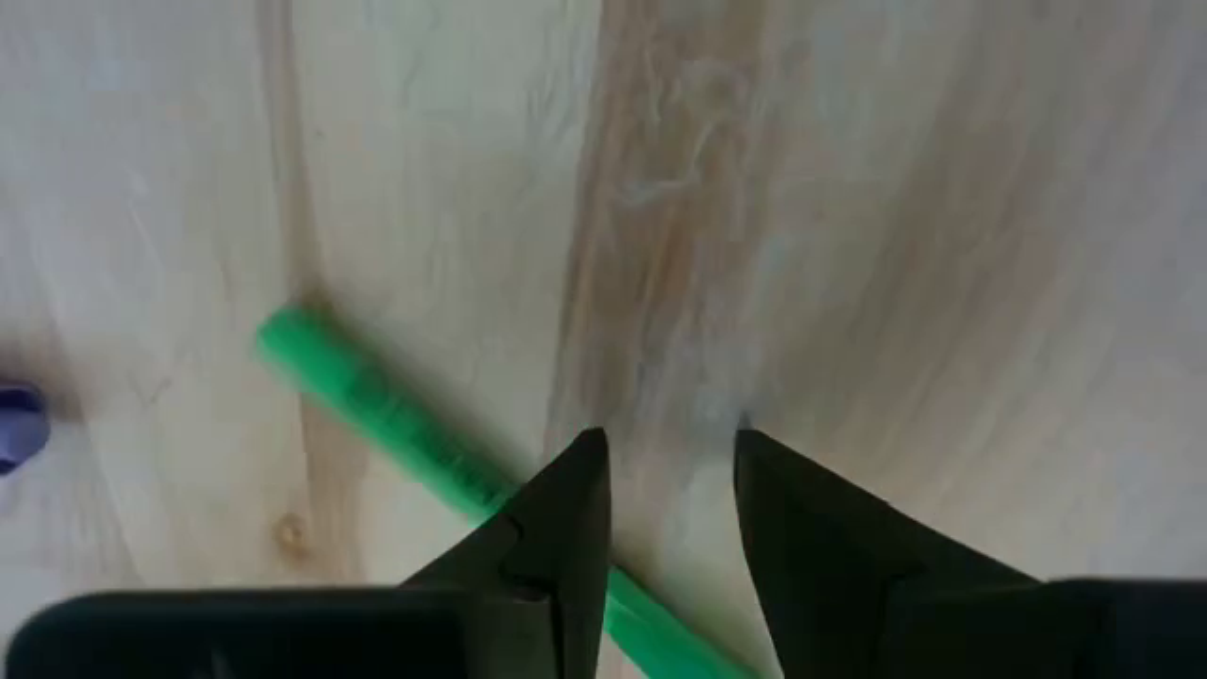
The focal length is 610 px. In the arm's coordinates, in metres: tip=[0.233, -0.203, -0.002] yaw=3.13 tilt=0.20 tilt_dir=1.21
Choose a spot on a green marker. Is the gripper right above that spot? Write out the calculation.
Green marker: at (378, 404)
Going straight down, the gripper lands at: (664, 438)
Gap right in the picture ≈ -0.051 m
Gap up in the picture ≈ 0.008 m
Picture right, in the arm's axes = (cos(yaw), sin(yaw)) = (cos(3.13), sin(3.13)) = (-1.000, 0.012)
Picture up, in the arm's axes = (-sin(yaw), cos(yaw)) = (-0.012, -1.000)
Move = gap right × picture right + gap up × picture up = -0.051 × (-1.000, 0.012) + 0.008 × (-0.012, -1.000) = (0.051, -0.009) m
New position = tip + move = (0.233, -0.203) + (0.051, -0.009) = (0.284, -0.212) m
Distance to move = √(0.051² + (-0.009)²) = 0.052 m
Lined up (within 0.02 m)? 0.052 ≥ 0.02, so no
